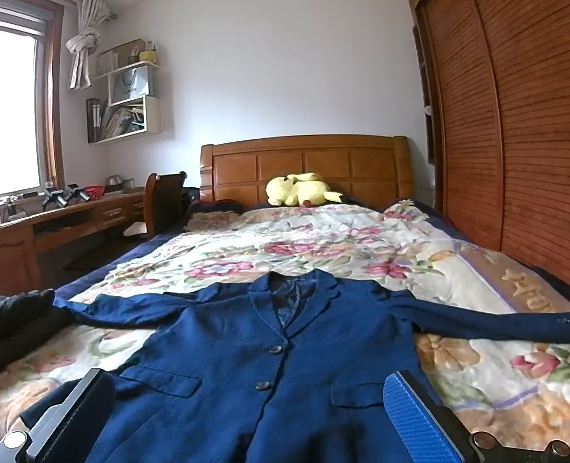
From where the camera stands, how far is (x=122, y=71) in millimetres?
1958

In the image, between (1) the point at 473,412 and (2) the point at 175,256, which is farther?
(2) the point at 175,256

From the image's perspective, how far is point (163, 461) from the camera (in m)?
0.23

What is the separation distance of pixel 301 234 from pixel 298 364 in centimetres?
107.3

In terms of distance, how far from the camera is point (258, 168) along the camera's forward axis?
209.7 cm

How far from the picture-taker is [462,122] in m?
1.31

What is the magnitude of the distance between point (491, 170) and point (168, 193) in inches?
61.29

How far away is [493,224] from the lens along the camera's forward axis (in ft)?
3.54

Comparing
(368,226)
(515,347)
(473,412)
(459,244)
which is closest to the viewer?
(473,412)

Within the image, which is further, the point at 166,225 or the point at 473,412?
the point at 166,225

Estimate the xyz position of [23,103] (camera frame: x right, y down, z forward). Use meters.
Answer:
(-1.658, -0.950, 1.456)

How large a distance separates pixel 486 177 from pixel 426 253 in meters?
0.56

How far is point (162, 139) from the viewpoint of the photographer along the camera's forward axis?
223.6 centimetres

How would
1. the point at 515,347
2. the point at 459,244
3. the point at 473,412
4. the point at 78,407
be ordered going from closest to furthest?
the point at 78,407
the point at 473,412
the point at 515,347
the point at 459,244

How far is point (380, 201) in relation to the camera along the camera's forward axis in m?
2.00

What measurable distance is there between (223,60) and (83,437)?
96.15 inches

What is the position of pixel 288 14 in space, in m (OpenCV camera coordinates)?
(0.072, -1.626, 1.969)

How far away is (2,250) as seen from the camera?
94.2 centimetres

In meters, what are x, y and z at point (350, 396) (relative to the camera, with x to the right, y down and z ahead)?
(0.085, 0.197, 0.347)

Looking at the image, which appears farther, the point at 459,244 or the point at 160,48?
the point at 160,48

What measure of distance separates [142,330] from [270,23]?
227.1 centimetres

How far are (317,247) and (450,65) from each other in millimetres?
1175

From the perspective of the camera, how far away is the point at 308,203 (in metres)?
1.86
